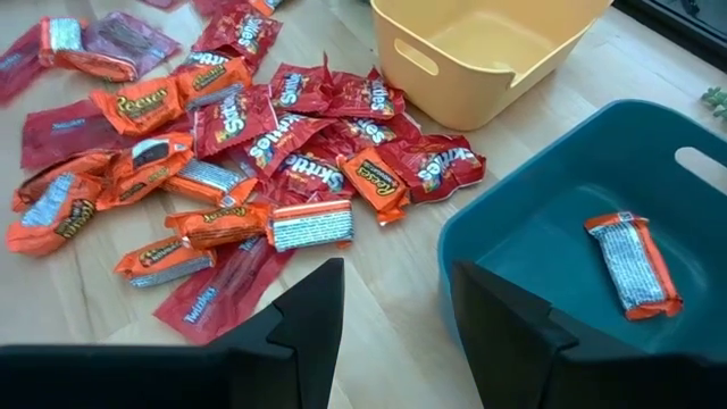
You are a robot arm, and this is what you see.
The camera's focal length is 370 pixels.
Q: Identify whichever of the orange wrapper located at (61, 211) and the orange bin located at (468, 50) lies farther from the camera.
A: orange bin
Q: Planning a pinch grasp on the orange wrapper located at (61, 211): how wide is it (cm)? Digits only.
A: 3
Q: From the camera's point of view, is the reddish packet located at (210, 305) or the small teal plastic bin located at (607, 170) farther away?
A: small teal plastic bin
